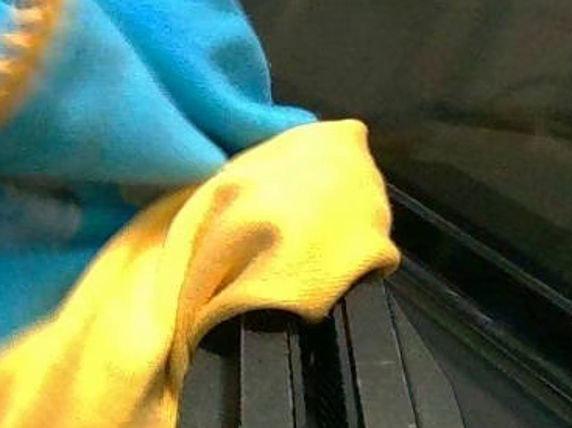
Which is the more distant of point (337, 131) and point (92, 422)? Point (337, 131)
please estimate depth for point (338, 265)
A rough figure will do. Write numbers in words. Eight centimetres
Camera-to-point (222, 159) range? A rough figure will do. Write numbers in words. Ten centimetres
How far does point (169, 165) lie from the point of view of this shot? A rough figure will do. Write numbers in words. Nine centimetres
